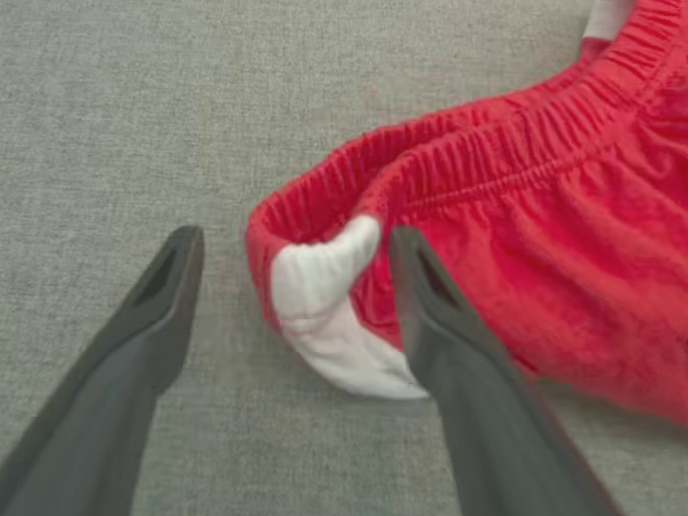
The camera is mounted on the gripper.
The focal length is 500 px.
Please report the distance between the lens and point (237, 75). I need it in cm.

17.2 cm

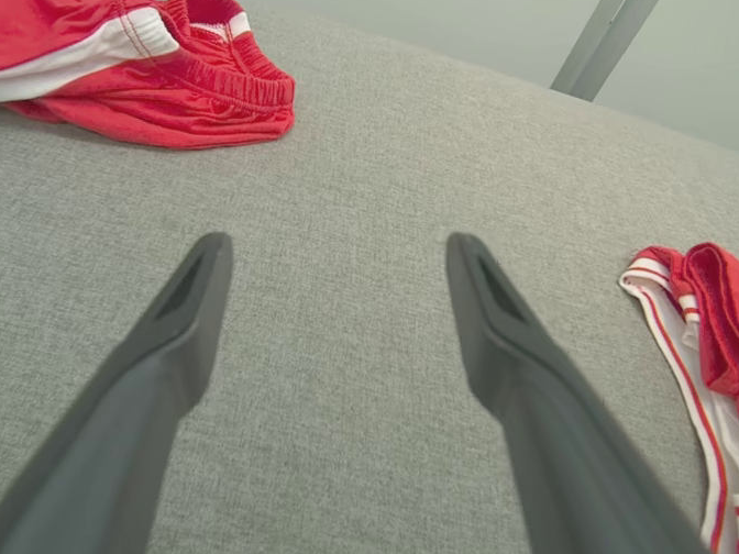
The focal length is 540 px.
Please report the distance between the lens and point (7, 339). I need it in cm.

18.2 cm

